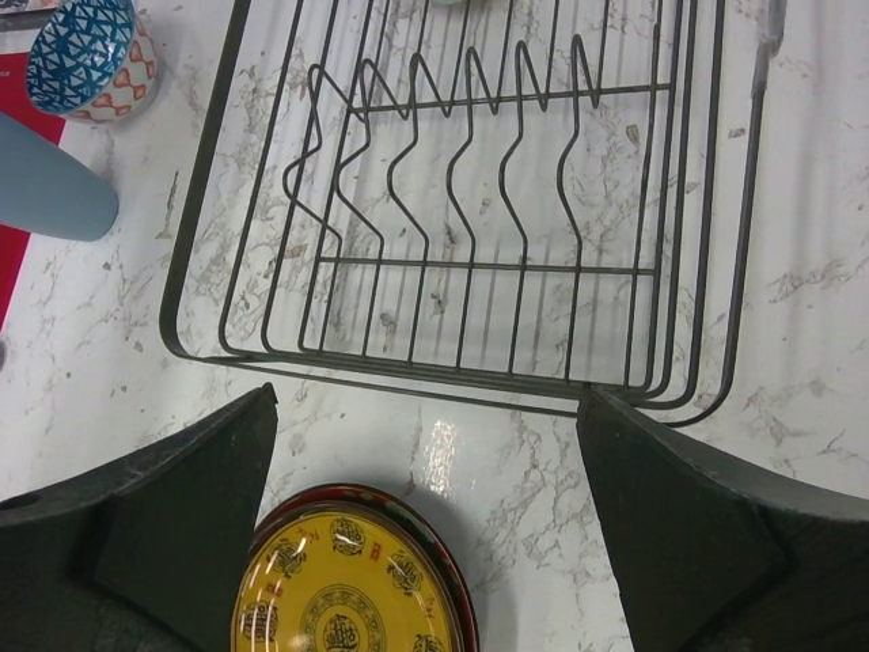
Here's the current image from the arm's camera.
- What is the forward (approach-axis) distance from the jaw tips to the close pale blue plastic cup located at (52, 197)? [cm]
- 25.1 centimetres.
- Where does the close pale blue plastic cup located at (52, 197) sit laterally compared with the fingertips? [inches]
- Left by 11.1 inches.
